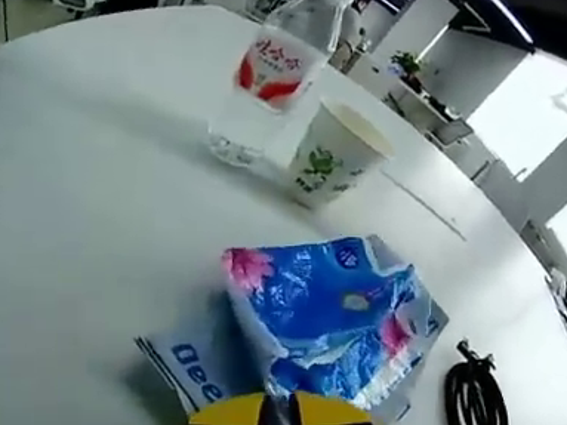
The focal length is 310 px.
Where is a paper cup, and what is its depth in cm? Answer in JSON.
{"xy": [341, 147], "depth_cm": 21.7}
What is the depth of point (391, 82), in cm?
271.1
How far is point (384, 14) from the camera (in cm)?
402.3
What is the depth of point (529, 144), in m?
2.503
